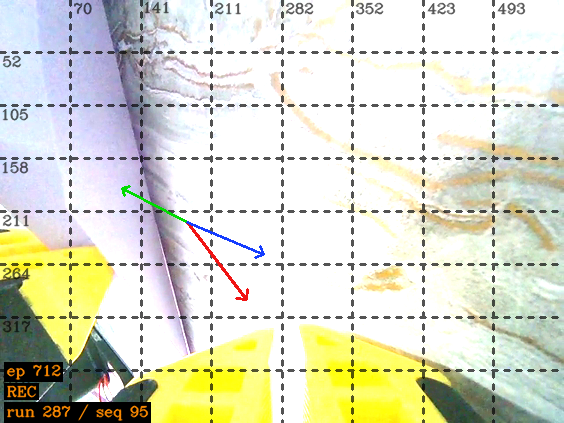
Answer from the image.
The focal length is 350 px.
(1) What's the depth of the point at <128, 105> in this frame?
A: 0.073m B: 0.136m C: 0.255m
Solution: B
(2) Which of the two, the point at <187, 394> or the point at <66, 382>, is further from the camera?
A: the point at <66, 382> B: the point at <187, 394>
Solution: A
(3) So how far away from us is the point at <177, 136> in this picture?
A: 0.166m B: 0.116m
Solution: B
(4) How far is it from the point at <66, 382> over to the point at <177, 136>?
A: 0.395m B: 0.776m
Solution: A
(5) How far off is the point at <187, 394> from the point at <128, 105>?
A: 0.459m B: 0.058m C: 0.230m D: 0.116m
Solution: D
